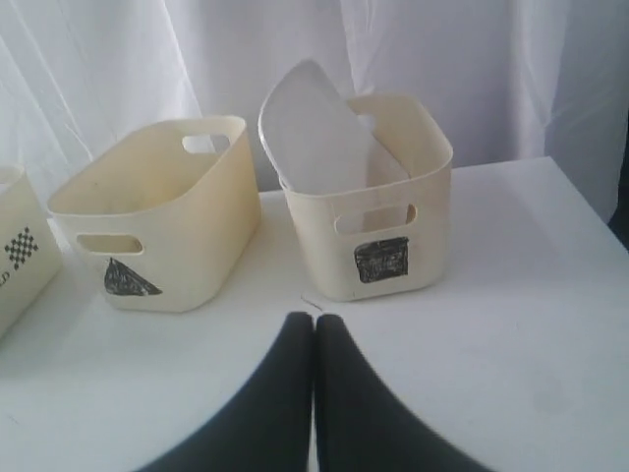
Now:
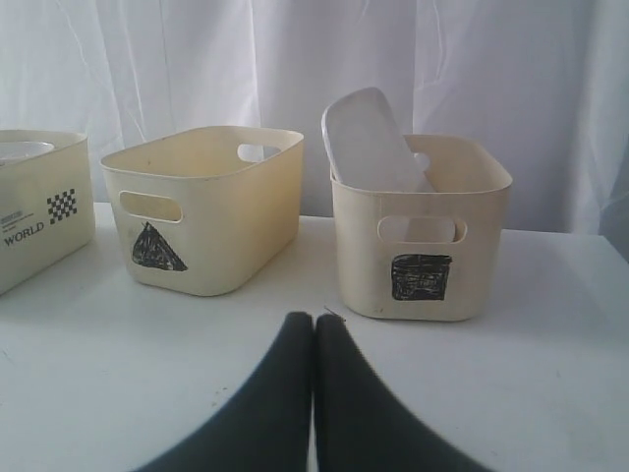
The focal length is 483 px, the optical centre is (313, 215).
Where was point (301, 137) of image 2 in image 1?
[243, 124]
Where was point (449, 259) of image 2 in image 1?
[406, 239]
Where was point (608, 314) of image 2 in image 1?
[559, 249]
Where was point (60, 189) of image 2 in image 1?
[14, 232]
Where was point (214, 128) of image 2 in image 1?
[152, 126]
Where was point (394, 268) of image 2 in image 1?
[357, 257]
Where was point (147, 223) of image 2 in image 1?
[111, 259]
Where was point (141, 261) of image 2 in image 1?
[115, 291]
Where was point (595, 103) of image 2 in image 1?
[526, 26]
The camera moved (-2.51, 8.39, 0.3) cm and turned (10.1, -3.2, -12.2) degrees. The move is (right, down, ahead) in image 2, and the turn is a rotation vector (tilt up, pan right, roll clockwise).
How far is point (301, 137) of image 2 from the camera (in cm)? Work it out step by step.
Match in image 1: (243, 124)
Lens distortion: small
With the camera's turn undone = (243, 124) rotated by (-10.1, 3.2, 12.2) degrees = (283, 200)
Disparity in y = 200 - 137 = 63 px
Pixels from centre = 200 - 215 = -15 px
Depth = (focal length · move down - pixels from centre · move ahead) / disparity = (483 · 8.39 - (-15) · 0.3) / 63 = (4052.37 - (-4.5)) / 63 = 4056.87 / 63 = 64.4 cm
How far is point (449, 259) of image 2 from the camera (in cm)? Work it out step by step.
Match in image 1: (406, 239)
Lens distortion: small
With the camera's turn undone = (406, 239) rotated by (-10.1, 3.2, 12.2) degrees = (420, 349)
Disparity in y = 349 - 259 = 90 px
Pixels from centre = 349 - 215 = 134 px
Depth = (focal length · move down - pixels from centre · move ahead) / disparity = (483 · 8.39 - 134 · 0.3) / 90 = (4052.37 - 40.2) / 90 = 4012.17 / 90 = 44.6 cm
